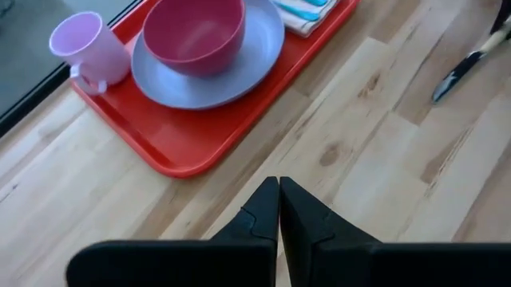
Before grasping, in my camera's picture, do I need to go up or down to point straight at the bowl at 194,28? Reply in plain English. Going by the hand-eye camera, the hand must shift toward the bowl up.
Tell me which way, left or right, the TCP should go for the bowl. Reply in plain English. From the hand's current position, the bowl is to the left.
Quick one: fingertip distance to the knife at 497,38? Reply in plain English. The knife at 497,38 lies roughly 43 cm from the fingertips.
